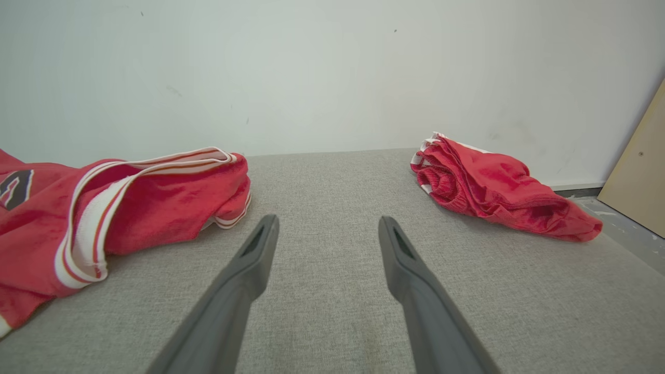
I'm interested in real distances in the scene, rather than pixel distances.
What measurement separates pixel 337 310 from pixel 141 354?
0.423ft

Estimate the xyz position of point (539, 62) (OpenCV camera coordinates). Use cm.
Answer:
(56.3, -33.6, 66.3)

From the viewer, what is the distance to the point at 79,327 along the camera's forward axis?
169 mm

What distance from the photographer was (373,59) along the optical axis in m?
0.619

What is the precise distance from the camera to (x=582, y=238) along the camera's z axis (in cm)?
24.3

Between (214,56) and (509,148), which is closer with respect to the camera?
(214,56)

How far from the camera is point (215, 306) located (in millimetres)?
67

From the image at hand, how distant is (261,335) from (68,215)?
6.56 inches

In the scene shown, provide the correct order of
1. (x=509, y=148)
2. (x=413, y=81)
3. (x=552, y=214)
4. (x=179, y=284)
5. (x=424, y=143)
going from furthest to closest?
(x=509, y=148) > (x=413, y=81) > (x=424, y=143) > (x=552, y=214) > (x=179, y=284)

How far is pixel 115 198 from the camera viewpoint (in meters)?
0.186

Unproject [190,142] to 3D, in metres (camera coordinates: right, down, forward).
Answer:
(-0.370, -0.119, 0.675)

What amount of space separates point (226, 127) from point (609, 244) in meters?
0.729

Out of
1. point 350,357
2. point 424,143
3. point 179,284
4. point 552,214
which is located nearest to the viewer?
point 350,357

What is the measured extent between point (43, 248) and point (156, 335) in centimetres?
11.3

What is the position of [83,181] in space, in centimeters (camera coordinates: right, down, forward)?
(-18.9, -0.5, 19.0)

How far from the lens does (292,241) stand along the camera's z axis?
9.30 inches

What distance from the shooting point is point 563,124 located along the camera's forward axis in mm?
768

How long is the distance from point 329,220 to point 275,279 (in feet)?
0.274

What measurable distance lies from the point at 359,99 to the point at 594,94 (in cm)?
72.0

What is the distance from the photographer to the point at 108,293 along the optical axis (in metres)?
0.190

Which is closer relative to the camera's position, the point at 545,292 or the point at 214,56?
the point at 545,292

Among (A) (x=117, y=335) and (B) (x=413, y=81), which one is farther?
(B) (x=413, y=81)

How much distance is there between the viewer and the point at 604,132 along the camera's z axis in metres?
0.796
